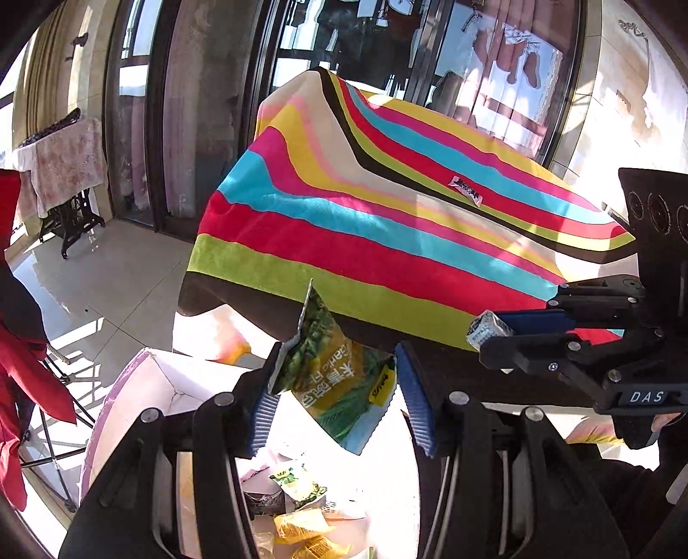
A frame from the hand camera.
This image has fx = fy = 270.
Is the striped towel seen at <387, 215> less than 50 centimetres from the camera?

Yes

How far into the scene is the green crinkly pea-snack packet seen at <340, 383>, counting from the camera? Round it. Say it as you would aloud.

Ten centimetres

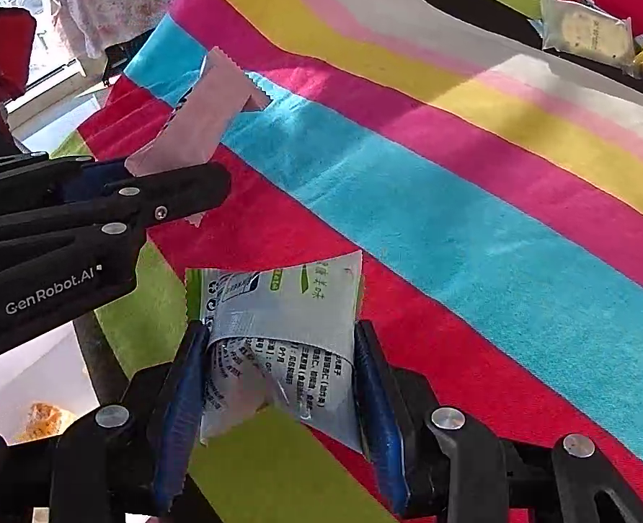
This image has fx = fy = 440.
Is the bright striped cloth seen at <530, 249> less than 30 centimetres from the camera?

Yes

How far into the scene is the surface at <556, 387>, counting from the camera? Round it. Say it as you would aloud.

Fourteen centimetres

